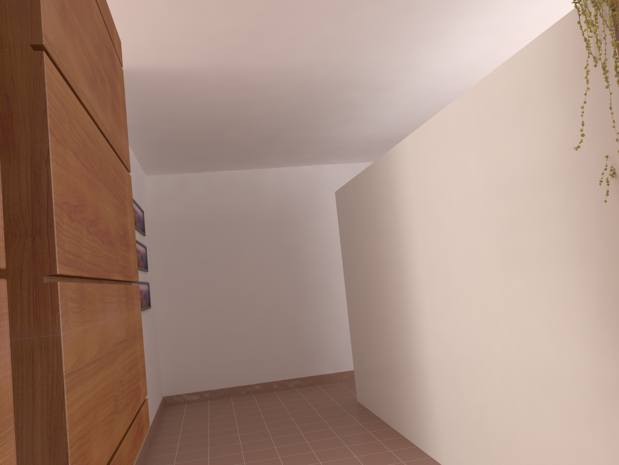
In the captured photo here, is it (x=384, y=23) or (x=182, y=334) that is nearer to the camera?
(x=384, y=23)

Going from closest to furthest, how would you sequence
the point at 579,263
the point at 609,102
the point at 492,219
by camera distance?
the point at 609,102
the point at 579,263
the point at 492,219

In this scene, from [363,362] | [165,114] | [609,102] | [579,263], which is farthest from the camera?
[363,362]

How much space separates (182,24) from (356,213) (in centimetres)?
232

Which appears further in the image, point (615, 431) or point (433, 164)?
point (433, 164)

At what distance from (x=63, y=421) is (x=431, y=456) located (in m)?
3.06

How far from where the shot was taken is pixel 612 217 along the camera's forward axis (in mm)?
1711

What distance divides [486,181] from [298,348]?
13.2 ft

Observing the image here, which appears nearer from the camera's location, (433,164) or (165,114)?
(433,164)

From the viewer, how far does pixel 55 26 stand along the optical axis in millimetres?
873

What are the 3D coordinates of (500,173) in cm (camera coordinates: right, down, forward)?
(83, -26, 233)

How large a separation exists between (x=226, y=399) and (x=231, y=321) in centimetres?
83

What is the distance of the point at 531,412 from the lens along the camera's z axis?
2252 millimetres

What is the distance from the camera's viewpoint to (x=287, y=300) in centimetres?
608

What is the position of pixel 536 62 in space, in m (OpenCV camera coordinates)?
(0.86, -0.64, 2.02)

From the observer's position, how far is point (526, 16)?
9.69 ft

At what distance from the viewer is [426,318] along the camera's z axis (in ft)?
10.7

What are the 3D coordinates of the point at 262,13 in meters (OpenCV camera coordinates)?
(-0.23, -1.07, 2.62)

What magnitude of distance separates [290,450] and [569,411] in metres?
2.27

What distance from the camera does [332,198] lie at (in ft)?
20.7

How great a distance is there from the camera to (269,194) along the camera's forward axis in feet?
20.2

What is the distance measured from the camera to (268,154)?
218 inches

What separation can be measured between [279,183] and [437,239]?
134 inches
